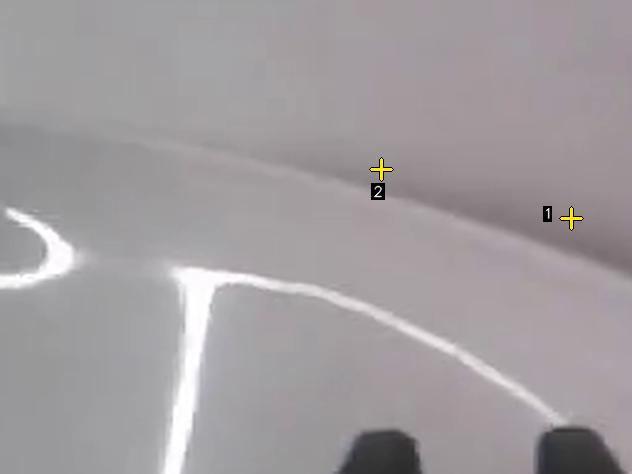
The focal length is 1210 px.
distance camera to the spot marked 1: 21 centimetres.
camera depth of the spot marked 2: 23 centimetres.
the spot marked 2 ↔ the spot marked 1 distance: 4 centimetres.
